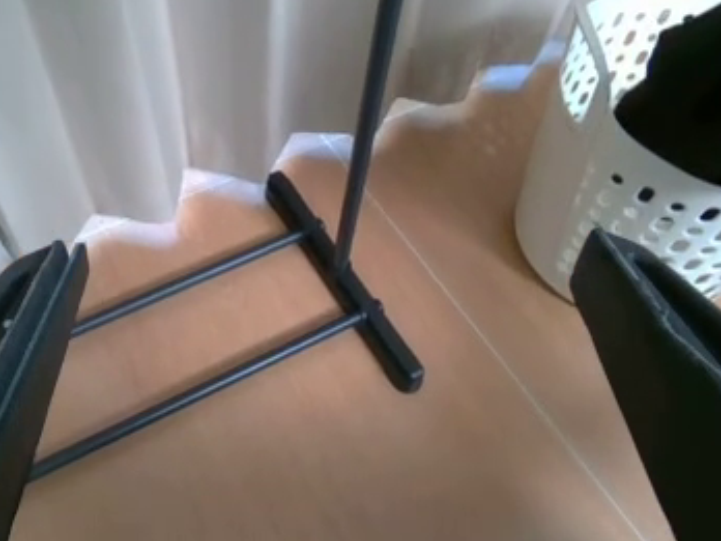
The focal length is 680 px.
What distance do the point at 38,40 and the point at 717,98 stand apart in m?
0.707

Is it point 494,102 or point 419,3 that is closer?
point 419,3

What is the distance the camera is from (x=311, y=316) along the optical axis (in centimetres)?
98.4

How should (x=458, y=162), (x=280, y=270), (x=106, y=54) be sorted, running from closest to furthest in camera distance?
(x=106, y=54) → (x=280, y=270) → (x=458, y=162)

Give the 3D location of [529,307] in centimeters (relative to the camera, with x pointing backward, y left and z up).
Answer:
(-104.5, -24.7, -5.6)

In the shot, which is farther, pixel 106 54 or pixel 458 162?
pixel 458 162

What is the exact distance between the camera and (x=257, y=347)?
94.3 centimetres

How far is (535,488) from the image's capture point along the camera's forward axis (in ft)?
2.905

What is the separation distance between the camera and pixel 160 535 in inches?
30.76

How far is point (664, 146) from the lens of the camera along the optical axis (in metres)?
0.763

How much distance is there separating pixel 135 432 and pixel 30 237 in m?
0.294

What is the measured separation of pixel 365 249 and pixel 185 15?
43.4 centimetres

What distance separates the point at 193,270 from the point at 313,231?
19.3cm

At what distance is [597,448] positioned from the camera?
92.9cm

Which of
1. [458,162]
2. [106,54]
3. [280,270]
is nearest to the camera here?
[106,54]

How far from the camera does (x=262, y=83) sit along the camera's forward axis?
92.0 cm

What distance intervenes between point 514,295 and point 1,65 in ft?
2.498

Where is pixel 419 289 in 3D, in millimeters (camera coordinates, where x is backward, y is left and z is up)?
(-1036, -84, -28)

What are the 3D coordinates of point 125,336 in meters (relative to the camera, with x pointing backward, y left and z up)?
(-0.924, 0.335, -0.094)

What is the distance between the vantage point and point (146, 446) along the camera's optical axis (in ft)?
2.757

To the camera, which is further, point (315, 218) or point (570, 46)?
point (315, 218)

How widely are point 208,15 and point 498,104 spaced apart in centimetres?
64.6

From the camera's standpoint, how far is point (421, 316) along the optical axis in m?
1.009
